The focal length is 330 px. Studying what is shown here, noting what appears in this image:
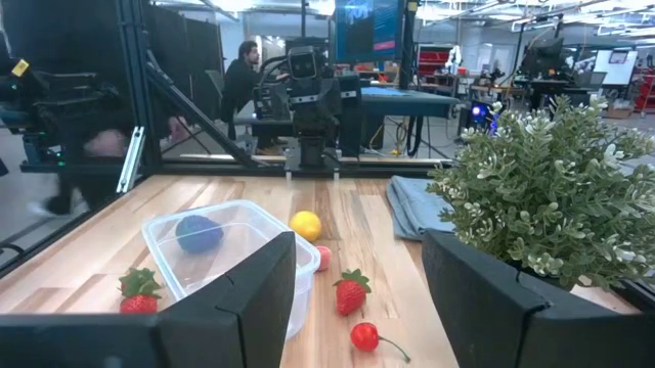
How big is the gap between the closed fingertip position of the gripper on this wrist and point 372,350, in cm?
22.6

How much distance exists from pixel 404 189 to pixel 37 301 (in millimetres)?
544

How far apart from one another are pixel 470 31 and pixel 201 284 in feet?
14.801

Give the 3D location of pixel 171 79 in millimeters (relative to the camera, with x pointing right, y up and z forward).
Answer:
(-346, 237, 724)

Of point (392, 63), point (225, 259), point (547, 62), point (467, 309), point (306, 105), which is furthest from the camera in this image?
point (547, 62)

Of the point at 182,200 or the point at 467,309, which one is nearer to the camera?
the point at 467,309

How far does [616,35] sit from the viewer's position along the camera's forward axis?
374.3cm

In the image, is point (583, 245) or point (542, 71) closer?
point (583, 245)

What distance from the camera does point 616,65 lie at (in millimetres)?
3818

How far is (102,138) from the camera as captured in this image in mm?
749

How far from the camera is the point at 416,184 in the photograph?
2.201 feet

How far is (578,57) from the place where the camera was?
3.869 m

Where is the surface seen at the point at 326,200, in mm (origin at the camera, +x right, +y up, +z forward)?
(-4, -26, 630)

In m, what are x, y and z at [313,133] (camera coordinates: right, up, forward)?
(-0.034, 0.118, 0.729)

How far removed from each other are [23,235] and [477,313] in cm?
60.7

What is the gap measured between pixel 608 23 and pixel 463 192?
4.947 m

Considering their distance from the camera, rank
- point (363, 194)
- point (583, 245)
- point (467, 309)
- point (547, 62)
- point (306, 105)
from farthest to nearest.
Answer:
point (547, 62) > point (363, 194) > point (306, 105) > point (583, 245) > point (467, 309)

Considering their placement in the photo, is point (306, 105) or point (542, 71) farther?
point (542, 71)

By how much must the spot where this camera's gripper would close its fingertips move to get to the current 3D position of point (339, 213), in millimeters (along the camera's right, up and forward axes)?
(7, -27, 472)

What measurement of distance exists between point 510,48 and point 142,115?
443.2 centimetres

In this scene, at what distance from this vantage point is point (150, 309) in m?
0.315

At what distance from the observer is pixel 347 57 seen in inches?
49.39

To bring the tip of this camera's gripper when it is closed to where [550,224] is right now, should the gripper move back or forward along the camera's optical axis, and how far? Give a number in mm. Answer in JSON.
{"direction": "forward", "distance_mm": 132}

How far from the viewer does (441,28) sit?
400.3 cm

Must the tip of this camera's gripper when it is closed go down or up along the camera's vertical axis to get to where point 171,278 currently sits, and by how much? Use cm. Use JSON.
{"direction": "down", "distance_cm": 5.2}

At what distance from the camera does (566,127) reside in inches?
10.17

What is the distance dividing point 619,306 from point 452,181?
0.259 m
